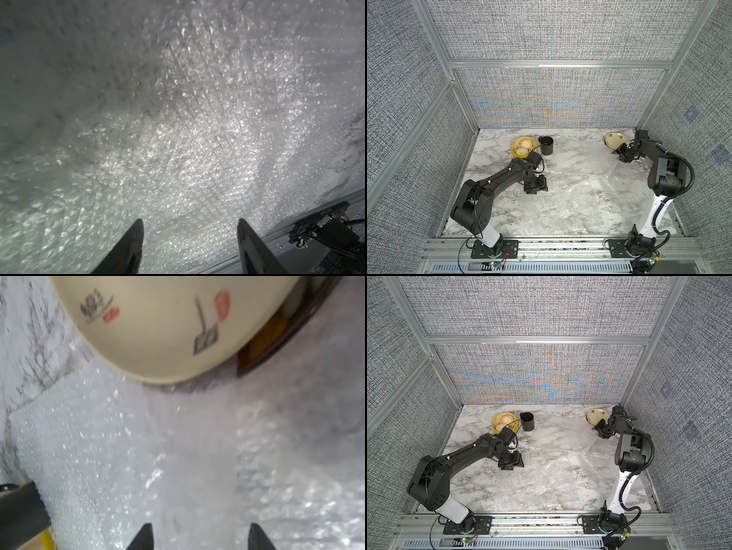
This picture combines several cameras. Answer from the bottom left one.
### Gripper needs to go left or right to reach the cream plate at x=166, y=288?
Left.

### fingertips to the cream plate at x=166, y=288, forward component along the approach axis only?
2.3 inches.

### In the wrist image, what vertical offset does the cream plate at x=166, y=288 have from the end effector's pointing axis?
3.5 inches up.

